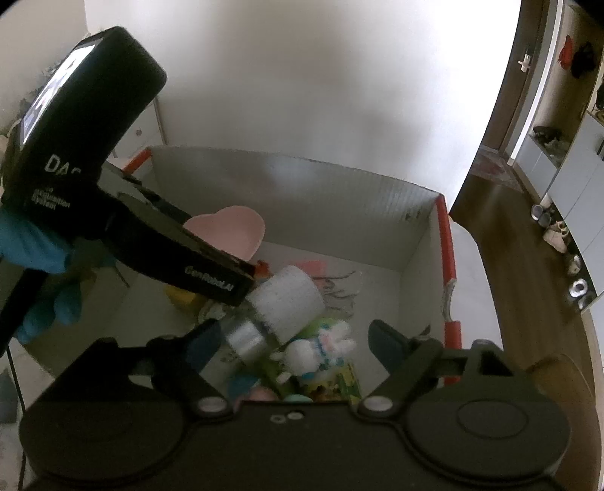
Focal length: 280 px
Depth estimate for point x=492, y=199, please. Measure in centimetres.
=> 160.7 cm
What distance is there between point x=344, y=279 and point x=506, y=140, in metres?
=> 2.754 m
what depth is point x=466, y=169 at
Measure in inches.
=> 35.0 in
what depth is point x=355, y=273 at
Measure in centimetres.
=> 27.3 cm
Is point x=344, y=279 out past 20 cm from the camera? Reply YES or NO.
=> YES
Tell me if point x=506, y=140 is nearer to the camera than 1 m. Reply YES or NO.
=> NO
